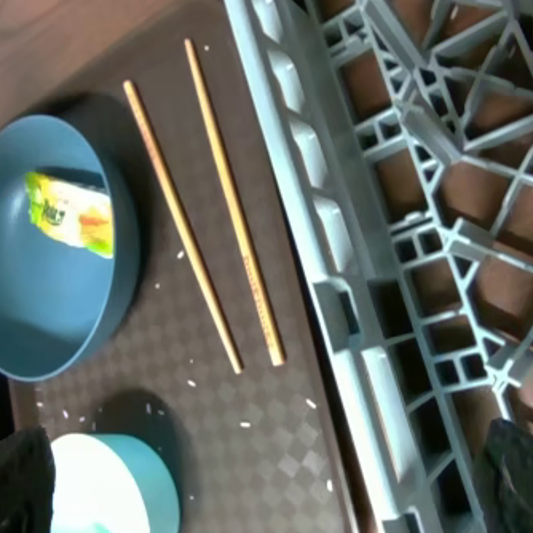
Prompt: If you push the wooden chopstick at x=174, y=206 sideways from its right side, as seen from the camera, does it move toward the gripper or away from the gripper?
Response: Away from the gripper.

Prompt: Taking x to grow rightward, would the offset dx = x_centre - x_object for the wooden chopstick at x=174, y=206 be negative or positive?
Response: Positive.

